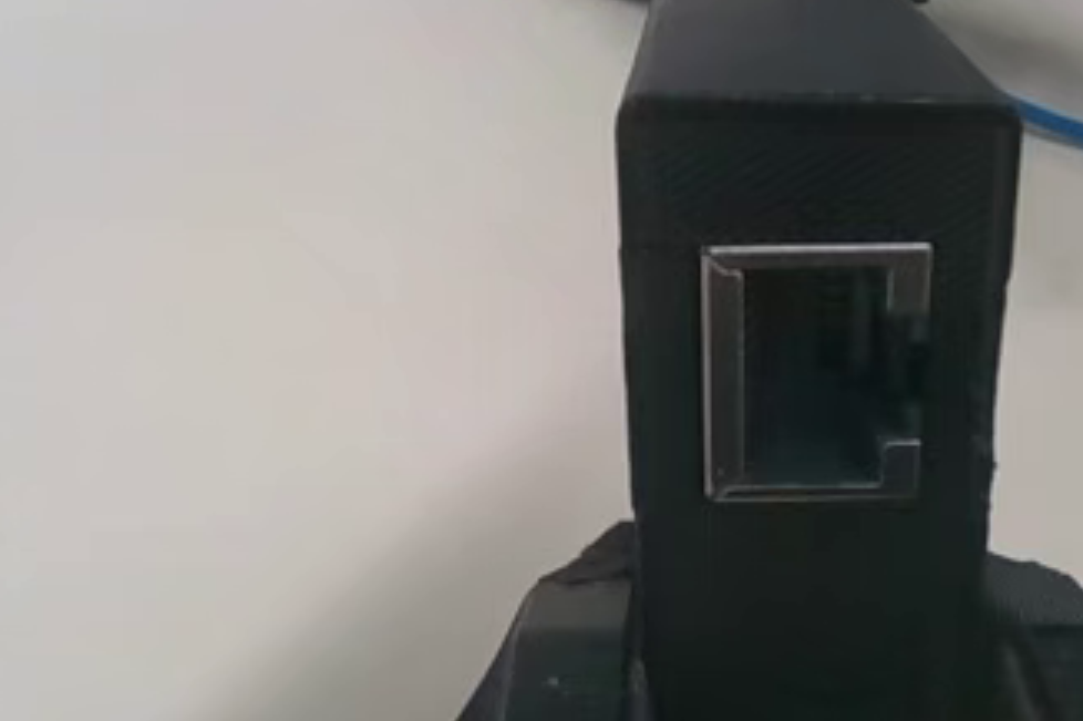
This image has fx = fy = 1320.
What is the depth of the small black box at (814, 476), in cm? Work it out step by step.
Actual size: about 2.0 cm
Endpoints: (632, 476), (991, 476)
Apparent size = 991 - 632 = 359 px
Depth = focal length * actual size / apparent size = 1320 * 2.0 / 359 = 7.4 cm
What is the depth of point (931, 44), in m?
0.08
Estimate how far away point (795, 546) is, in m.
0.08
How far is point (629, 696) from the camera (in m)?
0.07
